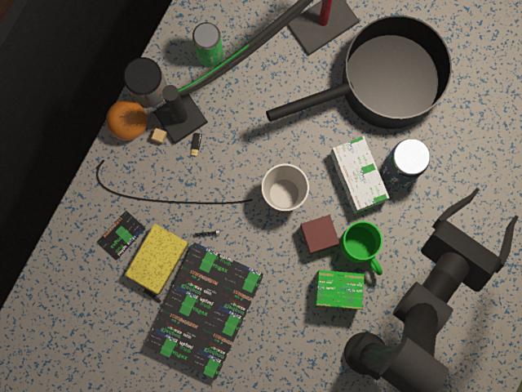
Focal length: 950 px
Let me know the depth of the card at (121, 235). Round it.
1.9m.

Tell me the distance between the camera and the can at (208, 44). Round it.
1.8m.

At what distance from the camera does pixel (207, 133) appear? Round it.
1.9m.

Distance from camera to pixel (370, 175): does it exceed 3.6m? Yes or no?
No.

